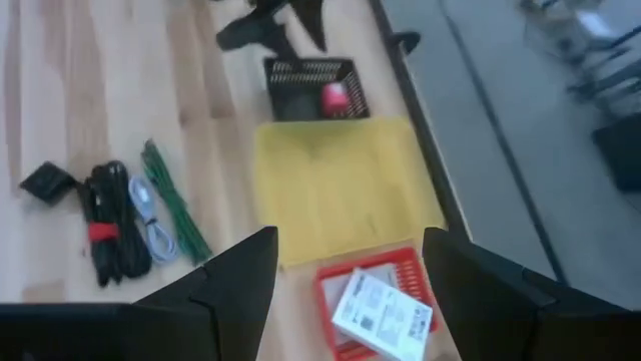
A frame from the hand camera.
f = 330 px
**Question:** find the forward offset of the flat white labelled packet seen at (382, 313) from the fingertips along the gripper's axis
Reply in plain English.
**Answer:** The remaining forward travel before the fingers are even with the flat white labelled packet seen at (382, 313) is 228 mm.

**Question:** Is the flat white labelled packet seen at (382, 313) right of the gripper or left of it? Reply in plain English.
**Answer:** With the gripper as reference, the flat white labelled packet seen at (382, 313) sits to the right.

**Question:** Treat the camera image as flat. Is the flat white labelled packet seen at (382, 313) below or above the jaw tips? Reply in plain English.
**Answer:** In the camera image, the flat white labelled packet seen at (382, 313) is below the jaw tips.

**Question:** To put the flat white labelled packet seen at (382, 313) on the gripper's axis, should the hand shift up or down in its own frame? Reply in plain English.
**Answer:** In the gripper frame, pointing straight at the flat white labelled packet seen at (382, 313) requires the gripper to move down.

